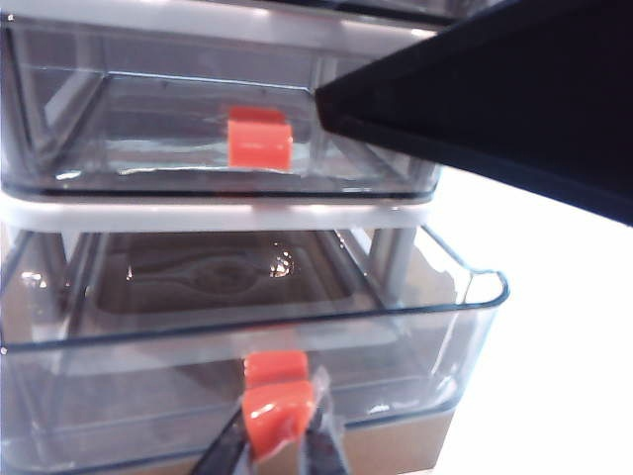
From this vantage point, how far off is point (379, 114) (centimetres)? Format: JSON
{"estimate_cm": 11.1}
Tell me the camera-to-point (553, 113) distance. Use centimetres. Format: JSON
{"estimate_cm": 8.7}
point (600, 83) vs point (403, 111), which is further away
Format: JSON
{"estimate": "point (403, 111)"}
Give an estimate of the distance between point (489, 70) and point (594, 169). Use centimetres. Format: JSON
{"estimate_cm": 2.8}
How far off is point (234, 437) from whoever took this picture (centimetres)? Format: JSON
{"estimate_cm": 8.3}
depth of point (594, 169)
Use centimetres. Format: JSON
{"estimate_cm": 8.7}
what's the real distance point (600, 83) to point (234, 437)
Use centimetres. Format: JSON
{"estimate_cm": 9.3}
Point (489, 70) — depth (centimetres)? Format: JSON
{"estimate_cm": 9.2}
